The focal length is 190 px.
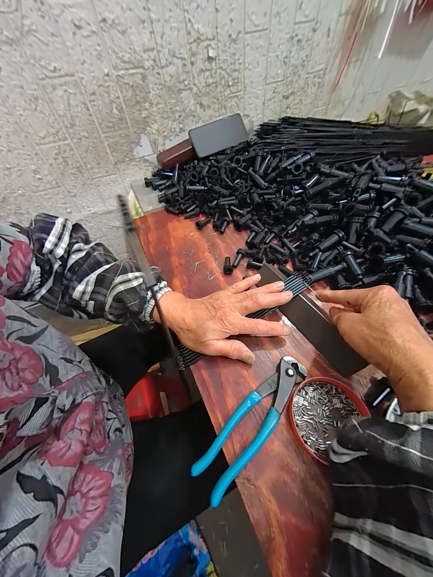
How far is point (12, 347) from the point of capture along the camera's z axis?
0.537 feet

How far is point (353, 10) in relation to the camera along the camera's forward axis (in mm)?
546

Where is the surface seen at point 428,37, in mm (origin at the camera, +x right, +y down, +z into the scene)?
(806, -956, 729)

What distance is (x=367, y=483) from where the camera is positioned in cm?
15.5

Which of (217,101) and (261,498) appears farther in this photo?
(217,101)

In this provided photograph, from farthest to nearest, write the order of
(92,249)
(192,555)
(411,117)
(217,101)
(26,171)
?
1. (411,117)
2. (192,555)
3. (217,101)
4. (26,171)
5. (92,249)

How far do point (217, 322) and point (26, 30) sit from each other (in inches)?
26.34

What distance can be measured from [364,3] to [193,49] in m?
0.516

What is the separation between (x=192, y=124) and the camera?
0.590 metres

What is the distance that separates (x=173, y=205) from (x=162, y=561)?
1123 mm

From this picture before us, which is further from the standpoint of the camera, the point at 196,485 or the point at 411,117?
the point at 411,117

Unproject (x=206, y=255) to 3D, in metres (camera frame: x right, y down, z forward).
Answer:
(-0.021, -0.066, 0.384)

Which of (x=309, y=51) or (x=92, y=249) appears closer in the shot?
(x=92, y=249)

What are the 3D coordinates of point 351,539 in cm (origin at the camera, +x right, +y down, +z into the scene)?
(9.8, 18.2, 13.9)

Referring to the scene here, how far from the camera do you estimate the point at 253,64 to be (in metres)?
0.546

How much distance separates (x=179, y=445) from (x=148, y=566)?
0.714m

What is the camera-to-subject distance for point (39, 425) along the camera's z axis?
0.138 m

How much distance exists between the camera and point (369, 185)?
37.2cm

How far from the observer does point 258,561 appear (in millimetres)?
631

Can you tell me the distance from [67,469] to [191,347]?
147 millimetres

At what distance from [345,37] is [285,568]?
1.149m

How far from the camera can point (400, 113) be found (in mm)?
858

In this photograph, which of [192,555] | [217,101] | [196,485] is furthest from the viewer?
[192,555]
